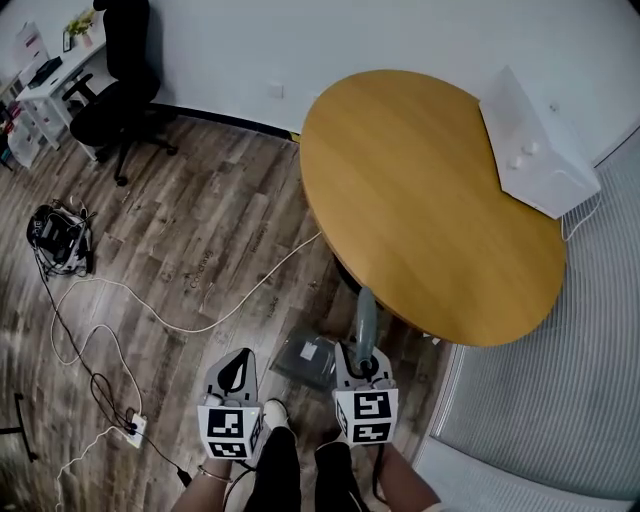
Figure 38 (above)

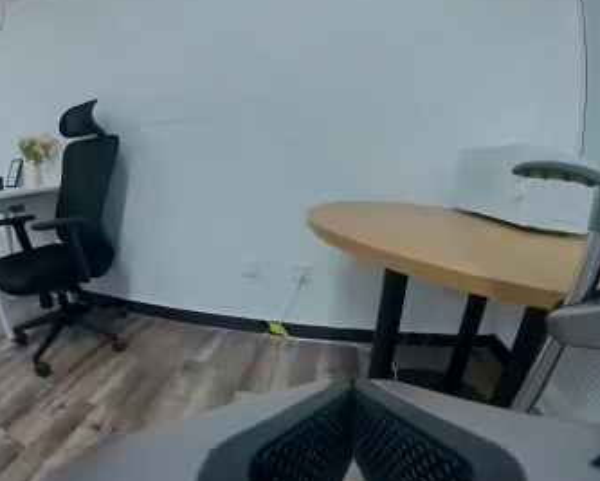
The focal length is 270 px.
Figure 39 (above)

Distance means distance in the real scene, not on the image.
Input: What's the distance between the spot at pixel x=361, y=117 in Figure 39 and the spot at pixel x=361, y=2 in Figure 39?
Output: 0.521 metres
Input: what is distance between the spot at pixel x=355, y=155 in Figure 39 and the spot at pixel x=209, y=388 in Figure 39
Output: 1.111 metres
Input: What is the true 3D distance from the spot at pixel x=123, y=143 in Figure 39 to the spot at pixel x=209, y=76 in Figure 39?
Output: 0.563 metres
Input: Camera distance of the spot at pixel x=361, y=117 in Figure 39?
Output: 1.034 metres
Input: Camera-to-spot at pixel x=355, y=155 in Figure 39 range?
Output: 1.074 metres
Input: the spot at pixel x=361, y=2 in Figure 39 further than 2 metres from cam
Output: No
